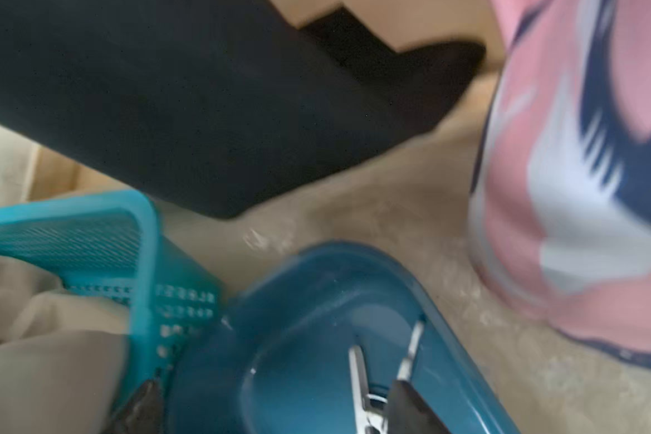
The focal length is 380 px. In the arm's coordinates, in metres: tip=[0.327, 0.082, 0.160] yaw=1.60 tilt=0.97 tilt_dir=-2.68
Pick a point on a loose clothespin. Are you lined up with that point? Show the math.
Loose clothespin: at (368, 412)
Where the gripper would land if lowered vertically: (411, 381)
Offset right in the picture ≈ -0.024 m
Offset up in the picture ≈ -0.015 m
Picture right, in the arm's axes = (cos(yaw), sin(yaw)) = (cos(1.60), sin(1.60)) = (-0.029, 1.000)
Picture up, in the arm's axes = (-sin(yaw), cos(yaw)) = (-1.000, -0.029)
Move = offset right * picture right + offset up * picture up = -0.024 * (-0.029, 1.000) + (-0.015) * (-1.000, -0.029) = (0.016, -0.024) m
Goal = tip + move = (0.327, 0.082) + (0.016, -0.024) = (0.343, 0.058) m
Distance to move = sqrt(0.016^2 + (-0.024)^2) = 0.029 m
Lined up (within 0.02 m)? 0.029 >= 0.02, so no
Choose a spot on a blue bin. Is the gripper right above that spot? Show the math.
Blue bin: at (312, 278)
Where the gripper would land if lowered vertically: (411, 381)
Offset right in the picture ≈ -0.040 m
Offset up in the picture ≈ 0.050 m
Picture right, in the arm's axes = (cos(yaw), sin(yaw)) = (cos(1.60), sin(1.60)) = (-0.029, 1.000)
Picture up, in the arm's axes = (-sin(yaw), cos(yaw)) = (-1.000, -0.029)
Move = offset right * picture right + offset up * picture up = -0.040 * (-0.029, 1.000) + 0.050 * (-1.000, -0.029) = (-0.049, -0.041) m
Goal = tip + move = (0.327, 0.082) + (-0.049, -0.041) = (0.278, 0.041) m
Distance to move = sqrt((-0.049)^2 + (-0.041)^2) = 0.064 m
Lined up (within 0.02 m)? 0.064 >= 0.02, so no
